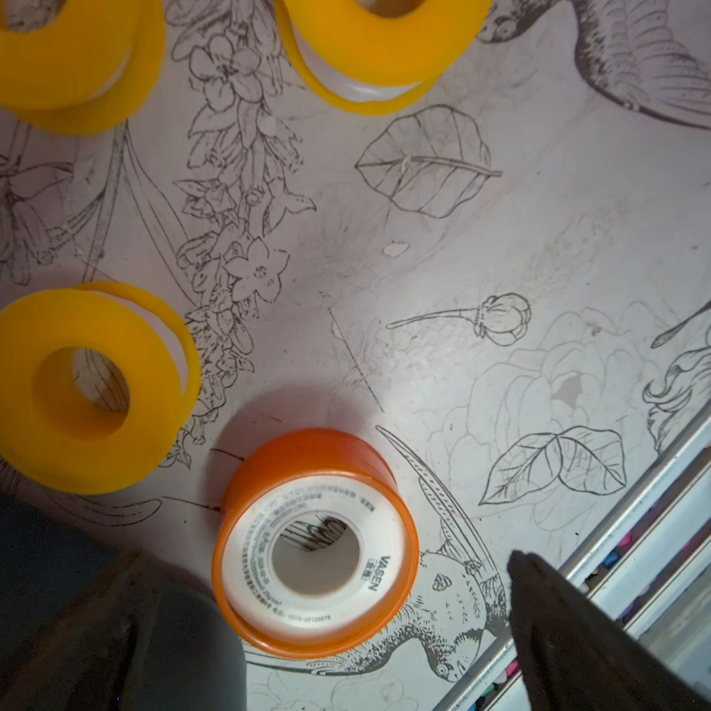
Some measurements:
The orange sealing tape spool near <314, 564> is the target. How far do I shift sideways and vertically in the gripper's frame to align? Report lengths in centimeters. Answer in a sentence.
The in-plane displacement from the gripper axis to the orange sealing tape spool near <314, 564> amounts to 0.8 cm to the left and 5.3 cm down.
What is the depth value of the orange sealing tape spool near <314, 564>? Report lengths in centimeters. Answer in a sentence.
The orange sealing tape spool near <314, 564> sits about 15.6 cm away.
